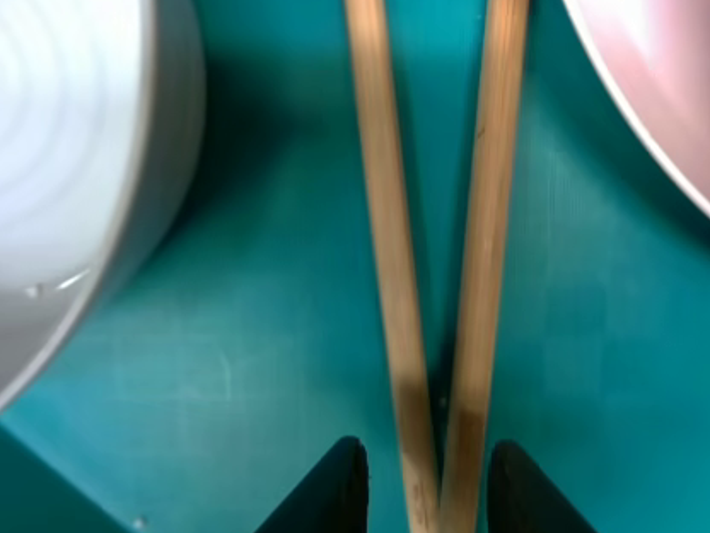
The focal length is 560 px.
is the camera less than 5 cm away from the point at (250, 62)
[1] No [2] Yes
1
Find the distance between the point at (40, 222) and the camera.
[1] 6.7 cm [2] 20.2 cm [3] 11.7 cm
3
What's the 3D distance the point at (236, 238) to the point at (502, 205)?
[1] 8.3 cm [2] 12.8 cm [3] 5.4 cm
3
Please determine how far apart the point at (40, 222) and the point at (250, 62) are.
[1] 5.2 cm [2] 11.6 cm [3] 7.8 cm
1
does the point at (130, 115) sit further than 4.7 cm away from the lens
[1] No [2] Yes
2
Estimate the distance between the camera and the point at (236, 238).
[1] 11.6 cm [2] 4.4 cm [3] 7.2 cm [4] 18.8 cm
1
